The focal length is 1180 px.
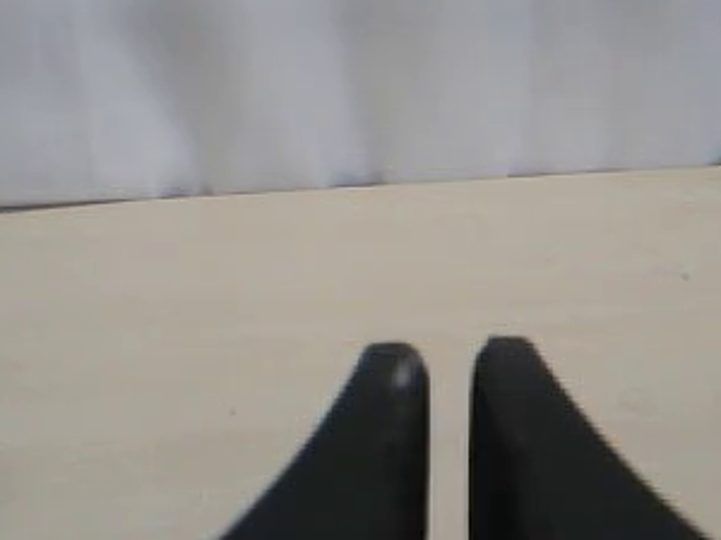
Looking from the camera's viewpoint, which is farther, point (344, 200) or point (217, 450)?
point (344, 200)

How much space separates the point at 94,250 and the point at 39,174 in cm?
7.8

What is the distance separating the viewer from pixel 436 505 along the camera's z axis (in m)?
0.449

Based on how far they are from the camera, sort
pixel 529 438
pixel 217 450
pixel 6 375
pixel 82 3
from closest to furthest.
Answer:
pixel 529 438
pixel 217 450
pixel 6 375
pixel 82 3

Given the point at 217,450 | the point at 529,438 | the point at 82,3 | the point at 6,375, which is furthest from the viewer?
the point at 82,3

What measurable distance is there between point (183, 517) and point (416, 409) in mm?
368

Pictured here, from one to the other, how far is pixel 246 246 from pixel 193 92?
98mm

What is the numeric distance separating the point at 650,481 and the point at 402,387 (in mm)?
373

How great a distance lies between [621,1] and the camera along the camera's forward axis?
653 millimetres

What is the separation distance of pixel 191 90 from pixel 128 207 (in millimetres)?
81

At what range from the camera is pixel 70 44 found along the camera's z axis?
25.92 inches

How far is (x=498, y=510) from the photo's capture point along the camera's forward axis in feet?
0.305

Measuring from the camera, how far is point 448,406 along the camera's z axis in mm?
504

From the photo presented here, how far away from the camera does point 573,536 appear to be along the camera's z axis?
0.080 meters

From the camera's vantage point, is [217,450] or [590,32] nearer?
[217,450]

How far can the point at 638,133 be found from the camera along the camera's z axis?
2.287ft

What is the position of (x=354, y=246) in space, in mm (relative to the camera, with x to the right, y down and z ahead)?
(-3, -13, 641)

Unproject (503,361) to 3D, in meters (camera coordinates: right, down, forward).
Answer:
(0.014, 0.009, 0.113)

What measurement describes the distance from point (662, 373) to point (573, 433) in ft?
1.444

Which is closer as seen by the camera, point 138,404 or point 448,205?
point 138,404

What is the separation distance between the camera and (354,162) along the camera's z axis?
701mm

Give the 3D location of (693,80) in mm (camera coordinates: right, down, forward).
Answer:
(195, -111, 681)

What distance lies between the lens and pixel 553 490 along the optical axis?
8.7 cm
